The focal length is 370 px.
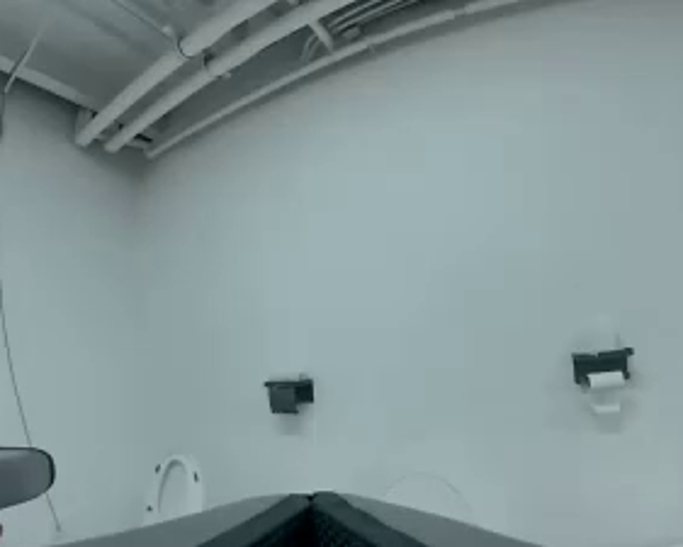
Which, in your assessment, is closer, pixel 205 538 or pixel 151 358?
pixel 205 538

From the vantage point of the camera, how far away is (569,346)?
105.4 centimetres

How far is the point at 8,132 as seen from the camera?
4.864 ft

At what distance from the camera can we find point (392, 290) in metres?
1.355

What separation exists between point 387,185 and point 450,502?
1116mm

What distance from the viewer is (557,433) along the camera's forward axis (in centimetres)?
101.7

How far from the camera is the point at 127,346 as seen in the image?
1.898m

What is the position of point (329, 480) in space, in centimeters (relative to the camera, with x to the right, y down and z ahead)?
(-3.9, 82.3, 132.9)

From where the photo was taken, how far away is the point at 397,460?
1228mm

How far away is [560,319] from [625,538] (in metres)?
0.745

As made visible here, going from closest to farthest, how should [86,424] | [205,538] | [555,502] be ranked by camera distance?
[205,538]
[555,502]
[86,424]

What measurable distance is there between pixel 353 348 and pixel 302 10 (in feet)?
4.503

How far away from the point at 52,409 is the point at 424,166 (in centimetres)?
202.5

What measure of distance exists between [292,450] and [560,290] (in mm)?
1186

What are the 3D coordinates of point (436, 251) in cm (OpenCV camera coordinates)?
(33.7, -8.1, 130.7)

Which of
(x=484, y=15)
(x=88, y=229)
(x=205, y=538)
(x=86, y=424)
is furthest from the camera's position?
(x=88, y=229)

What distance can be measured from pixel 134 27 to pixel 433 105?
1.551 metres

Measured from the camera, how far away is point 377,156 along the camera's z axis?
148.0 cm

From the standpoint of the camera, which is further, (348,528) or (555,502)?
(555,502)

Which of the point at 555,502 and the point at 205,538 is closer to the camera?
the point at 205,538

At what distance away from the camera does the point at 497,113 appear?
1290 mm

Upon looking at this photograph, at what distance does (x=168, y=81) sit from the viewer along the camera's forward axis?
1.725 meters

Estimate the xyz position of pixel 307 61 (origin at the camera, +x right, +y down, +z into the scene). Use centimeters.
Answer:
(-14.7, -100.9, 165.4)
